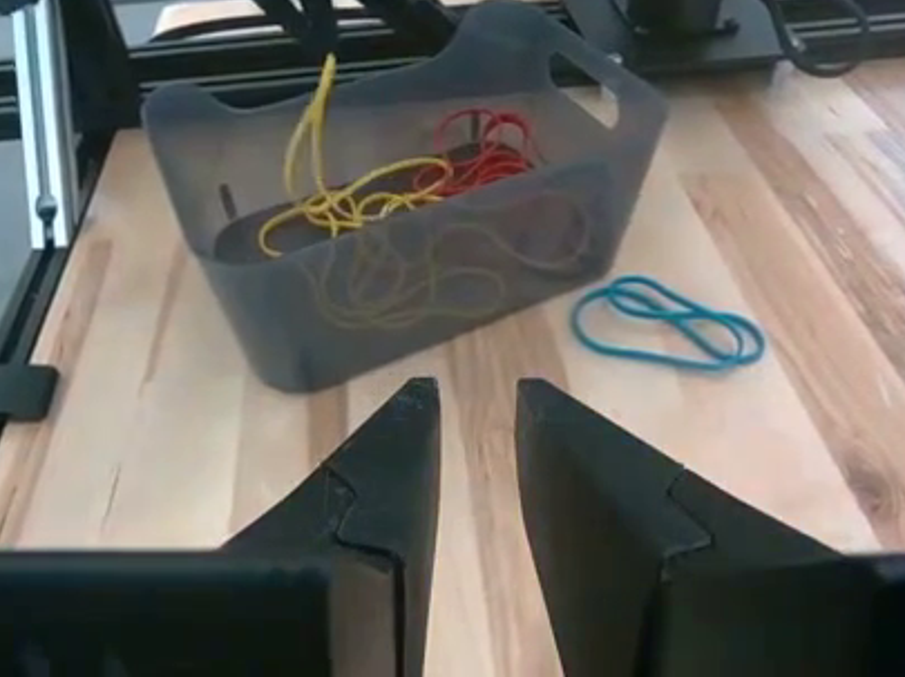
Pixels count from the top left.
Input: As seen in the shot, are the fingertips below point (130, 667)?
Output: No.
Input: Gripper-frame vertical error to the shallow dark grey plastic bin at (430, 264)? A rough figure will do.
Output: Down by 4 cm.
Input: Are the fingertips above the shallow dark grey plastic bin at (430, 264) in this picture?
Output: No.
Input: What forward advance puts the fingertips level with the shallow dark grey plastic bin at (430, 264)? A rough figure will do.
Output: 17 cm.
